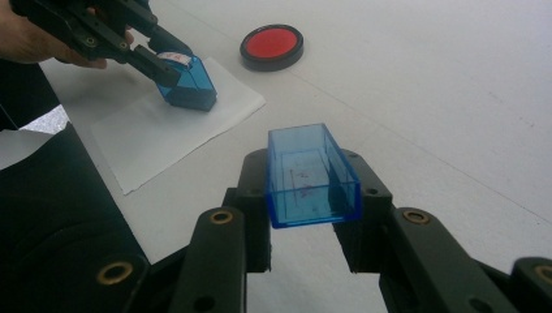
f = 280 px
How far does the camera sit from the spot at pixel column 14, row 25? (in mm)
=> 230 mm
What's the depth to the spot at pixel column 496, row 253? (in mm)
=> 164 mm
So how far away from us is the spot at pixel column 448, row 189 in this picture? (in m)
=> 0.192 m
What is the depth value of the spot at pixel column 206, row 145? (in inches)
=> 9.8 in
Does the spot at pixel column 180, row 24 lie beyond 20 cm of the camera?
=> yes
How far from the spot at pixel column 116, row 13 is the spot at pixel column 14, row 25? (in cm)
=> 7.7 cm
